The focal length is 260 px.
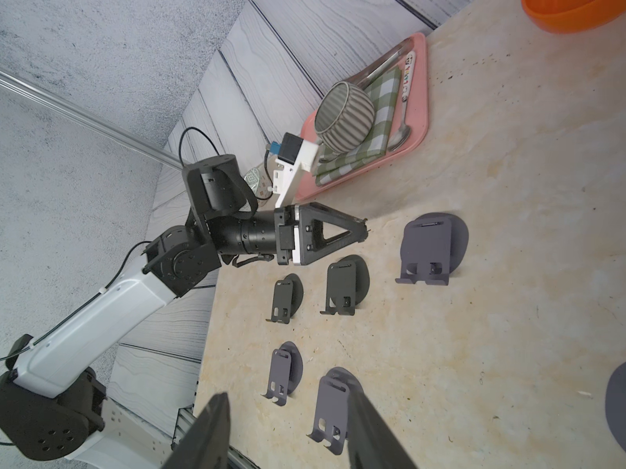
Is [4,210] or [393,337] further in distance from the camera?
[4,210]

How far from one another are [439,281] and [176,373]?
76.9 cm

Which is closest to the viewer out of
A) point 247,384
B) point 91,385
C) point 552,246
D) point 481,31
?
point 552,246

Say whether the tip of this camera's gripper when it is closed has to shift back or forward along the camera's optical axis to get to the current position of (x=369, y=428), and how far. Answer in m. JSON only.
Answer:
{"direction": "back", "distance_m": 0.019}

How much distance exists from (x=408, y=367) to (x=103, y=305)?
0.373 metres

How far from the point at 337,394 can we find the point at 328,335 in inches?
3.42

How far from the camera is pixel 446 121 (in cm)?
40.2

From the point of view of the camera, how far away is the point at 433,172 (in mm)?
393

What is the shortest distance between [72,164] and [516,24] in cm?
94.9

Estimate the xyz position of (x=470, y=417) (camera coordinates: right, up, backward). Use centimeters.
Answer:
(16.0, -17.6, -27.7)

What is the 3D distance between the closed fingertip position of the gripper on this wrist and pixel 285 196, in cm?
25.2

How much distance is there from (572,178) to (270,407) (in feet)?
1.722

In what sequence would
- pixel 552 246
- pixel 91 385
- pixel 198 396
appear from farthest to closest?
pixel 198 396 > pixel 91 385 > pixel 552 246

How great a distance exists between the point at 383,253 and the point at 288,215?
0.571ft

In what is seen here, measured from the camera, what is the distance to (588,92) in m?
0.300

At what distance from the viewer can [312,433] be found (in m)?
0.373

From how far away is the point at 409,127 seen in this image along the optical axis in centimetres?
43.5

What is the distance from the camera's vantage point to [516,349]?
0.889 feet

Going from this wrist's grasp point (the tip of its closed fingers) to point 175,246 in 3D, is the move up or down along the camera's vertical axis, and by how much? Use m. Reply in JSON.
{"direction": "up", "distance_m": 0.042}

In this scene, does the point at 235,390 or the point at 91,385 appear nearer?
the point at 91,385

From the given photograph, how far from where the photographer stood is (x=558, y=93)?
318 mm

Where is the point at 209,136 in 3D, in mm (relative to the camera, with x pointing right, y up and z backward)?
(-306, 264, -755)

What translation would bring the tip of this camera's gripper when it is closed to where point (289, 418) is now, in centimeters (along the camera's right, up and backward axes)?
(-3.4, -24.2, -34.7)

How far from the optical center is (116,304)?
0.931ft

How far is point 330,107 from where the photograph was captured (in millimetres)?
485

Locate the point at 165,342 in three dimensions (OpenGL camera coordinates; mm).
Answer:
(-440, -298, -728)

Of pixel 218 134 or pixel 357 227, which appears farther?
pixel 218 134
